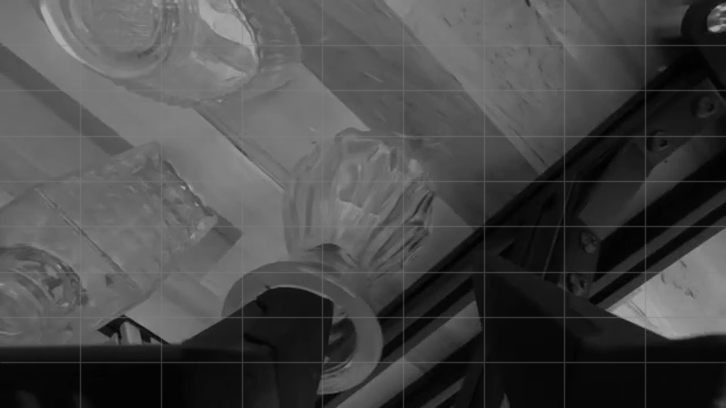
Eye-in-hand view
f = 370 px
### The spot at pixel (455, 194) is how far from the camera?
191 millimetres

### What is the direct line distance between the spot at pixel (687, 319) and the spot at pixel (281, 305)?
259 millimetres

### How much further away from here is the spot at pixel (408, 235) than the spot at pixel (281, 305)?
49 millimetres

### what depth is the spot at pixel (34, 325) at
117 millimetres

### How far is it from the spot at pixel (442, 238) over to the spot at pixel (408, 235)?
85 millimetres

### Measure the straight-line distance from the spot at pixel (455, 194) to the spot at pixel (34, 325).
175 millimetres

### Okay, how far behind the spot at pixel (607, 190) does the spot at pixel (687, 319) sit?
66 millimetres

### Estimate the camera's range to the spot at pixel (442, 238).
200 millimetres

